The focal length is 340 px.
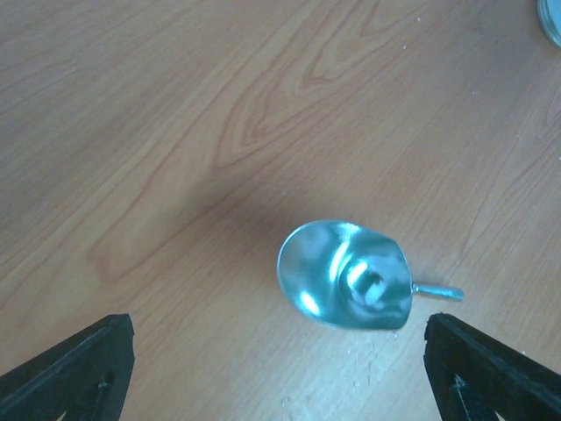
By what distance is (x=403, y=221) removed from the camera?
268mm

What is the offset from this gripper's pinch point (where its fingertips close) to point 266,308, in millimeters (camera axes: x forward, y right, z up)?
(124, -8, -27)

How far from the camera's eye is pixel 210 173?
21.7 centimetres

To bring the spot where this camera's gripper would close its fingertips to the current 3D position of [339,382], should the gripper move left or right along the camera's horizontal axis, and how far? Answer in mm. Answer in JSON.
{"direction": "right", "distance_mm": 42}

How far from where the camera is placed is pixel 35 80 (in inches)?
7.36

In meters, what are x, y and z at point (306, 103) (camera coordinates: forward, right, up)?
(0.249, 0.021, 0.079)

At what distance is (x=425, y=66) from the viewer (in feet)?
0.980

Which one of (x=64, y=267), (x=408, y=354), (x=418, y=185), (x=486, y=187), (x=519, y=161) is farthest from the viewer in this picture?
(x=519, y=161)

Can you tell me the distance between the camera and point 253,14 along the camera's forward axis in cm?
24.2

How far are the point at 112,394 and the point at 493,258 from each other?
0.317 m

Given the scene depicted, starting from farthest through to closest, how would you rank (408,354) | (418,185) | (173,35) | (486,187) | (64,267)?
(486,187) > (418,185) > (408,354) > (173,35) > (64,267)

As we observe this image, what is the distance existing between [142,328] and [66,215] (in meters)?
0.075

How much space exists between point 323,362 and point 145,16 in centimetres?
25.2

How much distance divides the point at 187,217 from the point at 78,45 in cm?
11.8

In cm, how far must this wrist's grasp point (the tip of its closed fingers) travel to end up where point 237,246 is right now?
12.6

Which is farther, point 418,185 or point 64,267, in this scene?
point 418,185

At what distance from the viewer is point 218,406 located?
0.201 metres

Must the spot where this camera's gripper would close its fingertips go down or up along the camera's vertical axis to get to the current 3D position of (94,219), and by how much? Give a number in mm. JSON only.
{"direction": "up", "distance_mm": 30}

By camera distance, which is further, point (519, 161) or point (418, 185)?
point (519, 161)

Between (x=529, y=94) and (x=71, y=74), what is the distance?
41.1 cm

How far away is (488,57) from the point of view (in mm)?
332

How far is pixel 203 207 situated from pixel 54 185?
0.266ft

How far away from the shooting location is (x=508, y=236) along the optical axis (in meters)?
0.311

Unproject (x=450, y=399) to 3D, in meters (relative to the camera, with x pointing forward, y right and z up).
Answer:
(0.081, 0.041, -0.045)

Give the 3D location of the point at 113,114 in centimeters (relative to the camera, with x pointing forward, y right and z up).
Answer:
(20.0, -9.6, 5.7)

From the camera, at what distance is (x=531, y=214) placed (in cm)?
32.7

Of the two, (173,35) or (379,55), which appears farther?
(379,55)
